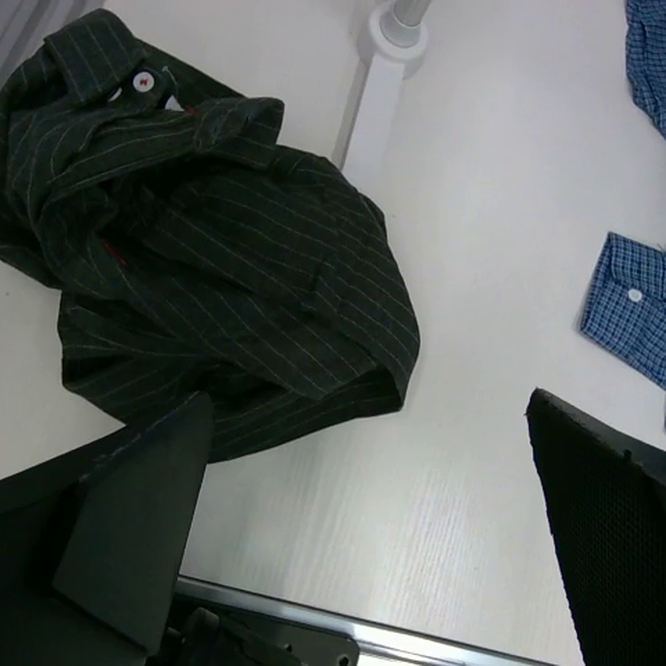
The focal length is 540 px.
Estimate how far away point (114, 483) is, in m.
0.094
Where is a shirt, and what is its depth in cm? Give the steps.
Pixel: (217, 260)
Edges: (113, 415), (277, 102)
Size in the image = √((277 - 113)² + (415 - 102)²) = 353 px
Actual size ≈ 22.0 cm
Distance = focal length × actual size / size in the image = 540 × 22.0 / 353 = 33.7 cm
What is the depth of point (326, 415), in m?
0.387
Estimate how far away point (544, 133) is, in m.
0.507
